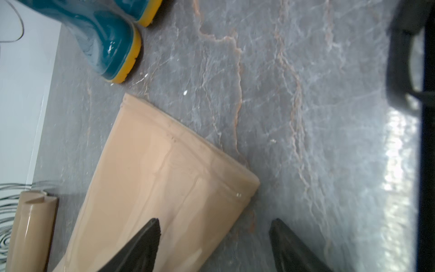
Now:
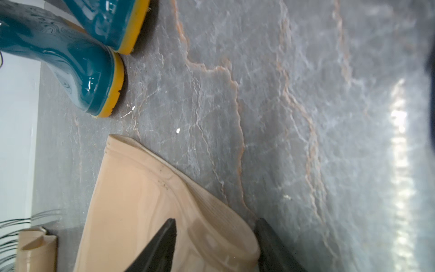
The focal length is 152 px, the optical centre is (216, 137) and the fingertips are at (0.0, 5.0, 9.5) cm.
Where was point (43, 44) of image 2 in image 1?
[74, 10]
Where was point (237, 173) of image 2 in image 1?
[233, 125]
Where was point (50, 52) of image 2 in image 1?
[79, 17]
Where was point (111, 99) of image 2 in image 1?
[127, 65]
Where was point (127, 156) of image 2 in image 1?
[141, 113]
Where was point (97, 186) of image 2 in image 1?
[108, 140]
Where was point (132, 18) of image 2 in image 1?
out of view
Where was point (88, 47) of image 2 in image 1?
[111, 17]
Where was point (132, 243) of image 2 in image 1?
[136, 193]
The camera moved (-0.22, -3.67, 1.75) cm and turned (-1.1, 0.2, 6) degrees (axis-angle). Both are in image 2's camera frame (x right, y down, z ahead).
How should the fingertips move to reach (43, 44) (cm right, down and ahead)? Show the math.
Match in image 1: (74, 10)
Lens distortion: small, but non-square pixels can throw off triangulation
Depth by eye ≈ 16.3 cm
Right of the camera ≈ -18.5 cm
Down from the camera ≈ -9.4 cm
Offset = (right, down, depth) − fingertips = (-18.5, -9.4, 16.3) − (0.0, 5.0, 9.5) = (-18.5, -14.4, 6.8) cm
Between the fingers? no
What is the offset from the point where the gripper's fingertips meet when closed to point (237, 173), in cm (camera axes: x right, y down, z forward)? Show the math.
Match in image 1: (233, 125)
Lens distortion: small
Without the rotation = (233, 125) rotated by (1.1, -0.2, -6) degrees = (231, 120)
Parallax in y = 120 − 173 = -53 px
Pixels from centre = 120 − 137 = -17 px
Depth = (focal length × move down − pixels from centre × move ahead) / parallax = (152 × (-3.67) − (-17) × 1.75) / (-53) = (-557.84 − (-29.75)) / (-53) = -528.09 / (-53) = 10.0 cm
Right of the camera ≈ 1.4 cm
Down from the camera ≈ 2.2 cm
Offset = (right, down, depth) − fingertips = (1.4, 2.2, 10.0) − (0.0, 5.0, 9.5) = (1.4, -2.8, 0.5) cm
Between the fingers? no
